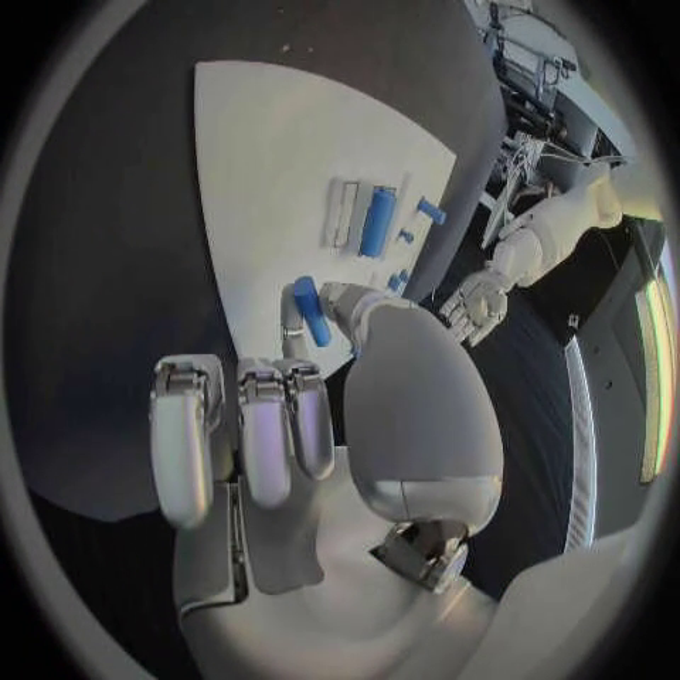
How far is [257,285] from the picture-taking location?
0.17m

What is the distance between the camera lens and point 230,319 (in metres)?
0.17

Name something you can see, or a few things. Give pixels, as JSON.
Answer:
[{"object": "short blue cylindrical peg", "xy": [312, 310]}]

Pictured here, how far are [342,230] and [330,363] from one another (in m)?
0.24

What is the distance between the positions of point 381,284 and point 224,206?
0.915 ft

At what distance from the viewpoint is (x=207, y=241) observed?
0.11 m

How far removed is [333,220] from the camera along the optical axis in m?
0.18

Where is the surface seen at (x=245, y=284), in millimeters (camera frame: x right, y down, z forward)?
(-80, -39, 157)

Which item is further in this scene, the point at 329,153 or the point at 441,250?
the point at 441,250

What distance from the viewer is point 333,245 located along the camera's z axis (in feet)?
0.63

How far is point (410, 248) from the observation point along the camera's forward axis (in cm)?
33.1

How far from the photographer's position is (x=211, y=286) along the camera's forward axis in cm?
13.6

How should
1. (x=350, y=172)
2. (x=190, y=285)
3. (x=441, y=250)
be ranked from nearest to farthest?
1. (x=190, y=285)
2. (x=350, y=172)
3. (x=441, y=250)

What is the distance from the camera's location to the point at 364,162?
0.523 ft

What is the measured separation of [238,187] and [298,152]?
0.165 feet

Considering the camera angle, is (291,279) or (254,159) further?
(291,279)

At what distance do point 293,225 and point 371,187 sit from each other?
0.273 feet

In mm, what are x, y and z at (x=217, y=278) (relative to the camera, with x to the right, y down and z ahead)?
(-94, -39, 133)
